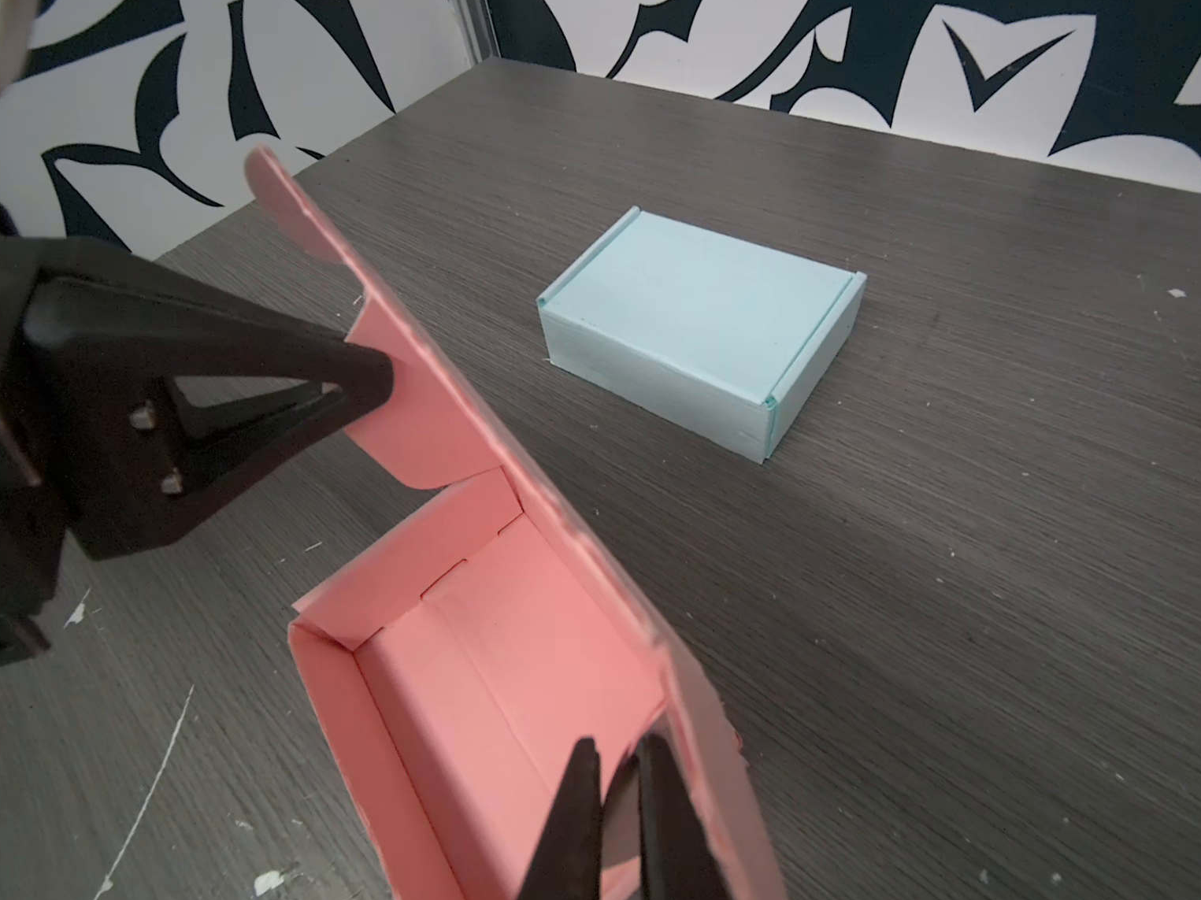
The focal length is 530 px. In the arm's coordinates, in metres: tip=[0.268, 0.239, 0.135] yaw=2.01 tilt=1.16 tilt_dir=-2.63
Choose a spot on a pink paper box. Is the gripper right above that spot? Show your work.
Pink paper box: pixel (485, 644)
Spot straight below the gripper: (673, 842)
Offset right in the picture ≈ -0.079 m
Offset up in the picture ≈ 0.070 m
Picture right, in the arm's axes = (cos(yaw), sin(yaw)) = (cos(2.01), sin(2.01)) = (-0.425, 0.905)
Picture up, in the arm's axes = (-sin(yaw), cos(yaw)) = (-0.905, -0.425)
Move = offset right × picture right + offset up × picture up = -0.079 × (-0.425, 0.905) + 0.070 × (-0.905, -0.425) = (-0.030, -0.101) m
Target = tip + move = (0.268, 0.239) + (-0.030, -0.101) = (0.238, 0.138) m
Length of the move = √((-0.030)² + (-0.101)²) = 0.105 m
Lined up (within 0.02 m)? 0.105 ≥ 0.02, so no
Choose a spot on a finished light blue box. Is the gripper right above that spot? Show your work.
Finished light blue box: pixel (700, 323)
Spot straight below the gripper: (673, 842)
Offset right in the picture ≈ 0.032 m
Offset up in the picture ≈ 0.208 m
Picture right, in the arm's axes = (cos(yaw), sin(yaw)) = (cos(2.01), sin(2.01)) = (-0.425, 0.905)
Picture up, in the arm's axes = (-sin(yaw), cos(yaw)) = (-0.905, -0.425)
Move = offset right × picture right + offset up × picture up = 0.032 × (-0.425, 0.905) + 0.208 × (-0.905, -0.425) = (-0.202, -0.059) m
Target = tip + move = (0.268, 0.239) + (-0.202, -0.059) = (0.066, 0.180) m
Length of the move = √((-0.202)² + (-0.059)²) = 0.210 m
Lined up (within 0.02 m)? 0.210 ≥ 0.02, so no
